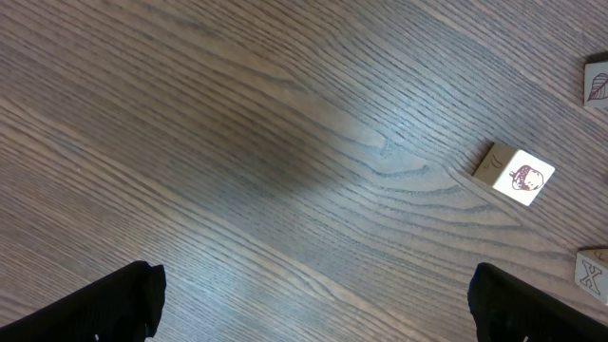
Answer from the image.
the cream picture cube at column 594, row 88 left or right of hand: right
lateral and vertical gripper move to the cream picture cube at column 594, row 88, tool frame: 0.201 m right, then 0.030 m up
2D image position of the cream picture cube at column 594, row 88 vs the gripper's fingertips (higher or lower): higher
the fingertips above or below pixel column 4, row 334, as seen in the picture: above
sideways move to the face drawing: 0.151 m right
